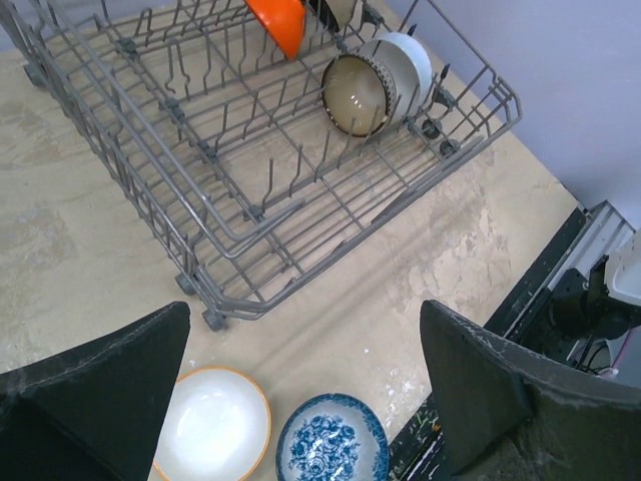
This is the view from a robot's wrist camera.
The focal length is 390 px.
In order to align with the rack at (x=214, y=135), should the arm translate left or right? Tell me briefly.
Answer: The rack lies to the gripper's left.
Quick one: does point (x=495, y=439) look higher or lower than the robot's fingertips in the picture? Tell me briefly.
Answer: Point (x=495, y=439) is lower in the picture.
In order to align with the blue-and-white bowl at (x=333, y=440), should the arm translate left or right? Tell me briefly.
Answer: The blue-and-white bowl lies to the gripper's right.
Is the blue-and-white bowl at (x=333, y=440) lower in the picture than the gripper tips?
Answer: Yes.
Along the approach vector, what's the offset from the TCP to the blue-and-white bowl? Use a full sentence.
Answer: The gripper's remaining advance to be level with the blue-and-white bowl is 4.9 cm.
